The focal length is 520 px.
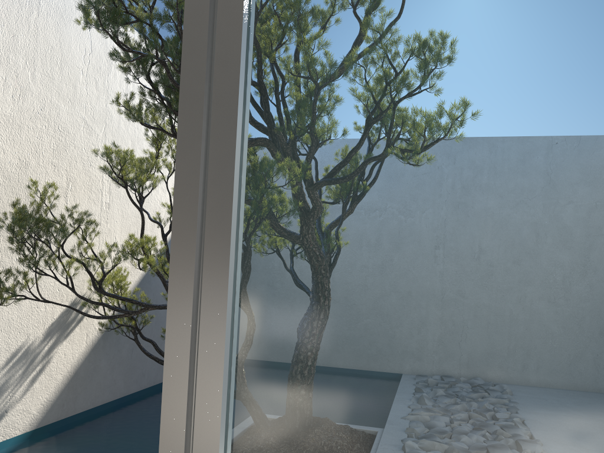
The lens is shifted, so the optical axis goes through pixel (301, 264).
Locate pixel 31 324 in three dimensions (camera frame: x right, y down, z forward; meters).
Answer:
(-1.70, 0.38, 3.29)

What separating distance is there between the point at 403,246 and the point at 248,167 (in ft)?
0.37

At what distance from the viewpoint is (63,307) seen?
3566 millimetres

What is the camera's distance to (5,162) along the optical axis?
119 inches

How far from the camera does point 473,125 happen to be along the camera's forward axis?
0.31 m

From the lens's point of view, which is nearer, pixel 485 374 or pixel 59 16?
pixel 485 374

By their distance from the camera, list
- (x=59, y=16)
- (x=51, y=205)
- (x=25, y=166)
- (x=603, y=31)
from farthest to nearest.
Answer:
(x=59, y=16), (x=25, y=166), (x=51, y=205), (x=603, y=31)

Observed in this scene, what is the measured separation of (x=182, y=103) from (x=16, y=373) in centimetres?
338

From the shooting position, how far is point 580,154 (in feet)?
0.97

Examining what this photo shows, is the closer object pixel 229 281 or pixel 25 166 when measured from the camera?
pixel 229 281

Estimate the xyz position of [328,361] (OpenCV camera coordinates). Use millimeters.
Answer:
(17, 61, 327)

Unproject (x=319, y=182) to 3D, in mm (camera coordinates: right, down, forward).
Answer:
(11, -52, 333)

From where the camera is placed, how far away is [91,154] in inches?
149

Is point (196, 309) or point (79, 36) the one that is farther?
point (79, 36)

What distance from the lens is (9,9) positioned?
301 cm

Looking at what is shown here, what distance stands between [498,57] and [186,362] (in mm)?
267

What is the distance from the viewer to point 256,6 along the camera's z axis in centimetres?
35

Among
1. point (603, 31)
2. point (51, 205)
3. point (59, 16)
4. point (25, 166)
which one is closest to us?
point (603, 31)

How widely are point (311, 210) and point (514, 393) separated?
16 centimetres

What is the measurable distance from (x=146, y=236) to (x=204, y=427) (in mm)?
2785

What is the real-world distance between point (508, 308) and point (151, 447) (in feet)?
11.0

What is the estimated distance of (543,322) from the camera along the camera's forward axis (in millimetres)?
297

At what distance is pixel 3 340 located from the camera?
308 cm
